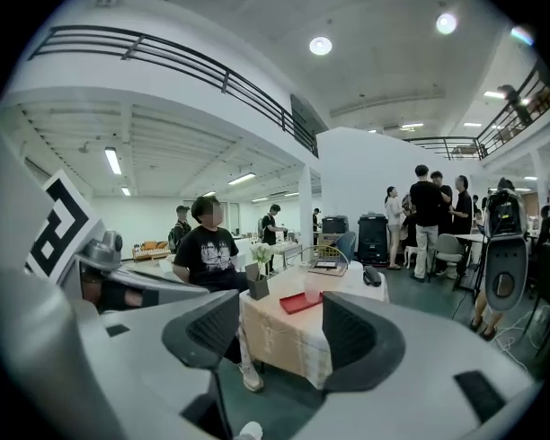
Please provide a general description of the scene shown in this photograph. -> The photograph shows a large, bright indoor space with white walls and an upper level bordered by dark railings. A person in a black T-shirt is seated beside a covered table holding several small items, while other people stand in groups in the background. The dark jaws of a gripper are visible in the foreground.
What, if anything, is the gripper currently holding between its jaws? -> Nothing; the jaws are open and empty.
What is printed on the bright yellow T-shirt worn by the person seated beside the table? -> The T-shirt is black, with a pale graphic.
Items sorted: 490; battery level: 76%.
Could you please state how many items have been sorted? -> A total of 490 items have been sorted.
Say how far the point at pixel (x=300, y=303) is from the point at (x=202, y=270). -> 74 centimeters
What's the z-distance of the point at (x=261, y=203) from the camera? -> 576 centimeters
